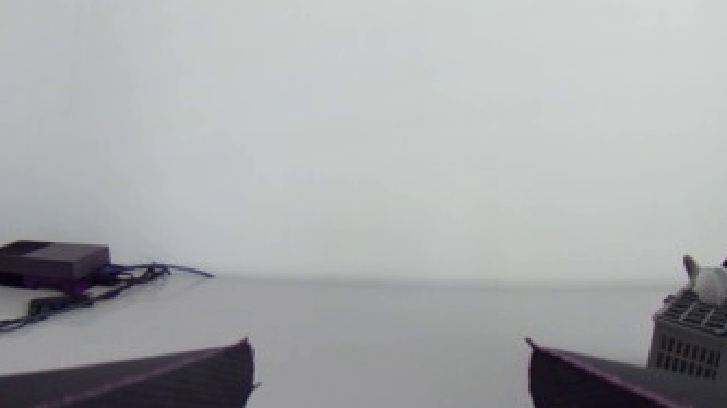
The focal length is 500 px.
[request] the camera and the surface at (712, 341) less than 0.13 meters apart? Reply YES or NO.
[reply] NO
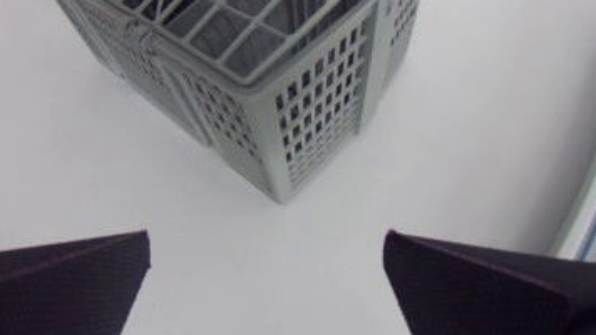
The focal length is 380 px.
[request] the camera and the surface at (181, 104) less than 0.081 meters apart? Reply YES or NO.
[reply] NO
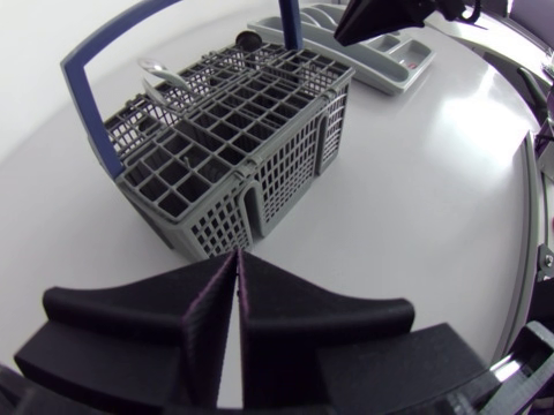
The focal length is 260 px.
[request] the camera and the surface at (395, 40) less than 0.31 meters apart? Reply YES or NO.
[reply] NO
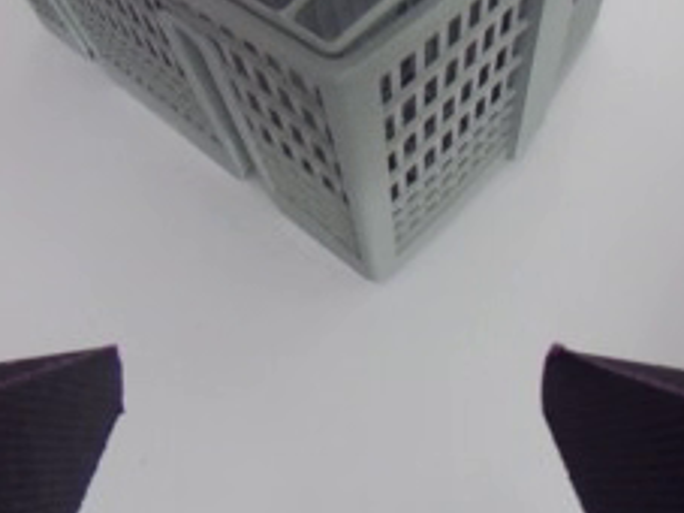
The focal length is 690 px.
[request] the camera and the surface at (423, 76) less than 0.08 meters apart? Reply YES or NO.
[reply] NO
